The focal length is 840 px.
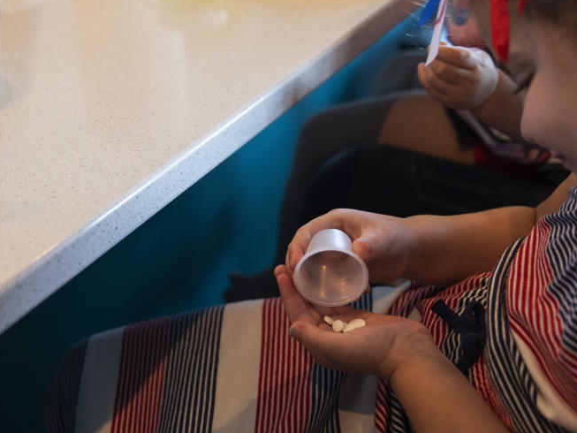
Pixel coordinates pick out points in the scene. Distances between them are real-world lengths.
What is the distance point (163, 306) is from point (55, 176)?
2.30ft

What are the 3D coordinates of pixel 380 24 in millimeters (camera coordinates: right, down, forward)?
(116, -245, 1072)

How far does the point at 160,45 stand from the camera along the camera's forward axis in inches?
37.8

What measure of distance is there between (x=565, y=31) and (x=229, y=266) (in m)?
1.08

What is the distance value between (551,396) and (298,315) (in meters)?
0.23

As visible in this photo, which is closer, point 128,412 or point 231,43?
point 128,412

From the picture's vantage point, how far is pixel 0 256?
61cm

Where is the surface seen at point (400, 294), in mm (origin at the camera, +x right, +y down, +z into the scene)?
(118, 83, 906)

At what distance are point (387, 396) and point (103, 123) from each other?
0.37m

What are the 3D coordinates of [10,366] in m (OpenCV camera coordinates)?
(-0.37, 0.20, 1.10)

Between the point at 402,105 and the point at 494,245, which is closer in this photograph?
the point at 494,245

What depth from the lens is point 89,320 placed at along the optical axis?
3.99ft

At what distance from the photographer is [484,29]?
660mm

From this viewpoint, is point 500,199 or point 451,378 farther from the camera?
point 500,199

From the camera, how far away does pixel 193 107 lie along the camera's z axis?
32.4 inches

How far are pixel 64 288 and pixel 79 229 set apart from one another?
21.6 inches

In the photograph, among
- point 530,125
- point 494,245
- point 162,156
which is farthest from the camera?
point 494,245

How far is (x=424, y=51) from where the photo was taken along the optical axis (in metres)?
1.43

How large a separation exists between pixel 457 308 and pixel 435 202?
13.0 inches

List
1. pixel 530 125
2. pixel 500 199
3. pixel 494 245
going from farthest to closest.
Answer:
pixel 500 199 > pixel 494 245 > pixel 530 125

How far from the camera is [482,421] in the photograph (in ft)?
2.28

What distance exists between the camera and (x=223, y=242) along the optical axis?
5.05ft

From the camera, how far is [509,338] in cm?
73
